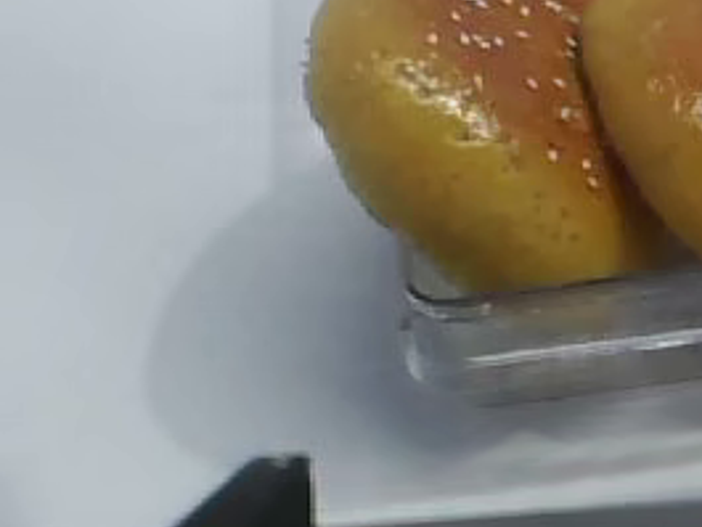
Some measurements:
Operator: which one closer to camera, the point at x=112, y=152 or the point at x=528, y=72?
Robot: The point at x=528, y=72.
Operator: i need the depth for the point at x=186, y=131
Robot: 361mm.
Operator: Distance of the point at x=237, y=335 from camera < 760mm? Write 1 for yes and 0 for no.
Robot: 1
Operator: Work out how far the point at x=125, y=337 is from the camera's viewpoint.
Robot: 320mm.
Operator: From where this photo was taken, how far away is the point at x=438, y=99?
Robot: 253mm.
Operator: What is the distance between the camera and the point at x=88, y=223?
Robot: 346mm.
